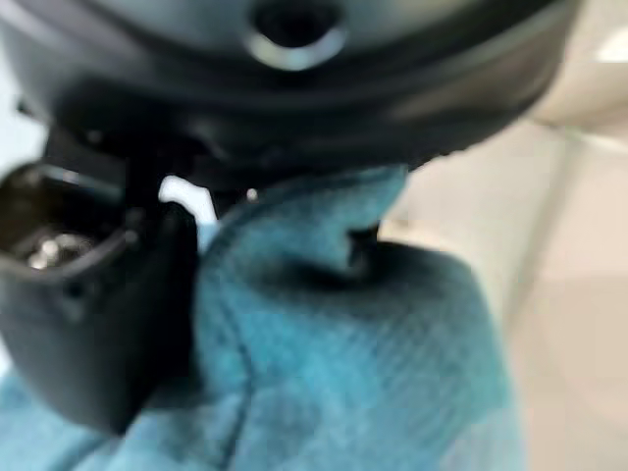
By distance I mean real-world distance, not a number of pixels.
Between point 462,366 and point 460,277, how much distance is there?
0.081 ft

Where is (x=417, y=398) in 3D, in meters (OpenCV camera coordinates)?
(0.025, 0.037, 0.072)

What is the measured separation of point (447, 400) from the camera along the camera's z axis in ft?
0.239

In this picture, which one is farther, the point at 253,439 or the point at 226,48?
the point at 253,439

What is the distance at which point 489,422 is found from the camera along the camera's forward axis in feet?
0.247

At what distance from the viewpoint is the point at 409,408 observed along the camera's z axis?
7.1 cm

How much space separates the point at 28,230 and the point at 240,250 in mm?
43

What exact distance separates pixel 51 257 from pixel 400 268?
0.082m

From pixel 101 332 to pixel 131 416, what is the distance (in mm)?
30

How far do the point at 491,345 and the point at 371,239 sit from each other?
0.045m

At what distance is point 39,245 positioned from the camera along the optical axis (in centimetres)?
6.1

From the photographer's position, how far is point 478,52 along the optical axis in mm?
45

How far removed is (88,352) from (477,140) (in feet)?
0.318

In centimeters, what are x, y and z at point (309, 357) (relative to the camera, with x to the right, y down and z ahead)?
(-0.1, 2.8, 7.3)

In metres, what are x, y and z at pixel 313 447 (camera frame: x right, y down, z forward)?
(0.000, 0.049, 0.072)

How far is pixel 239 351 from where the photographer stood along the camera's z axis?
0.072 meters

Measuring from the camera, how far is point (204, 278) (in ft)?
0.234

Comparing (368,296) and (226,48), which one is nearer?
(226,48)

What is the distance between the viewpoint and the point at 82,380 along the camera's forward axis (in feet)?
0.226

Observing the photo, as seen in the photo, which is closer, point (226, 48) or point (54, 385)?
point (226, 48)

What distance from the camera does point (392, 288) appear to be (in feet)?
0.258
